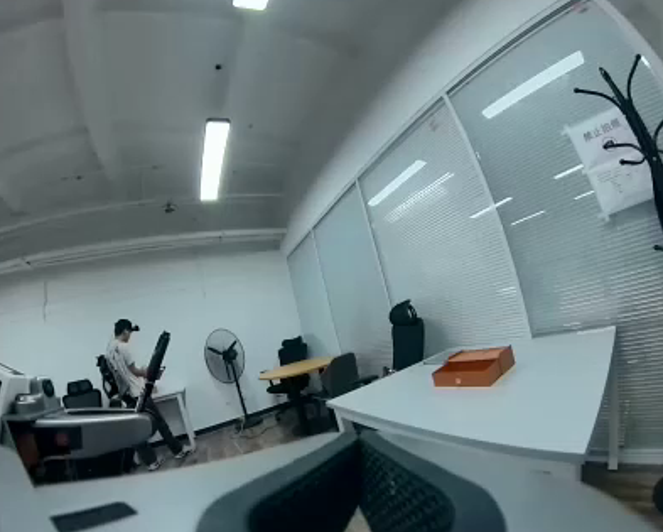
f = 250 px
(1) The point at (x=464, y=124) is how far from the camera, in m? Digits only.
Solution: 1.430
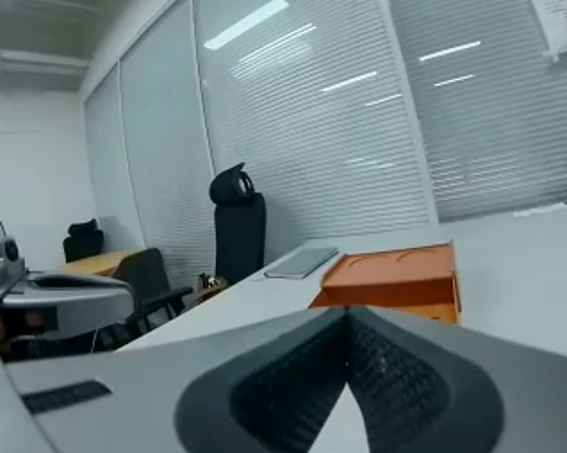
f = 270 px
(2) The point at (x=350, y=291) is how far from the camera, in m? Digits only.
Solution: 0.492
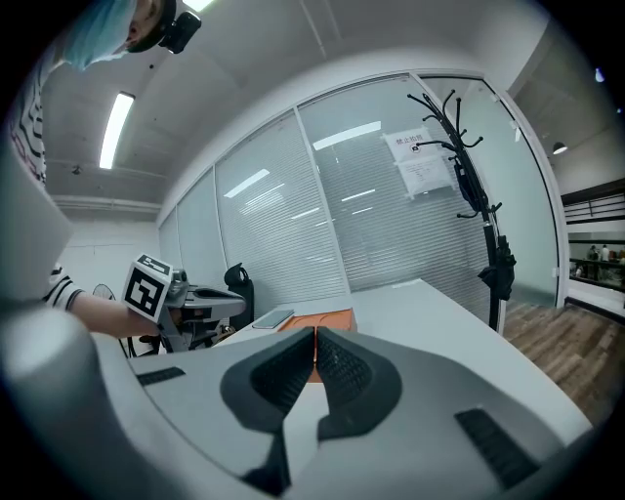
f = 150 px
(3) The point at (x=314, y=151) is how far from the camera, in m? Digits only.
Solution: 0.993
